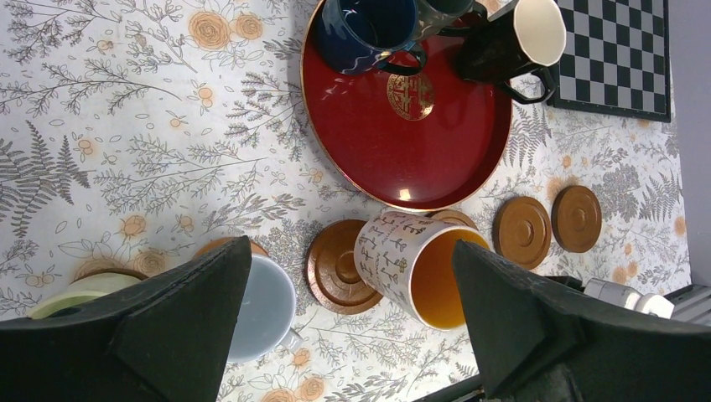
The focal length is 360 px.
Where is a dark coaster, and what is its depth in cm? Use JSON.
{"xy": [576, 205], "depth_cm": 57.7}
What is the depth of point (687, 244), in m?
0.735
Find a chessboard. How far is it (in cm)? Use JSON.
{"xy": [610, 73], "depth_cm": 60.0}
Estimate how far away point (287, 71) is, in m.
0.399
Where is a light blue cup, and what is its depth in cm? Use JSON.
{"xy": [267, 310], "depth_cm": 30.0}
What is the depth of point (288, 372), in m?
0.395
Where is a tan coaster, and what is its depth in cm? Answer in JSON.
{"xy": [521, 222], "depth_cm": 52.9}
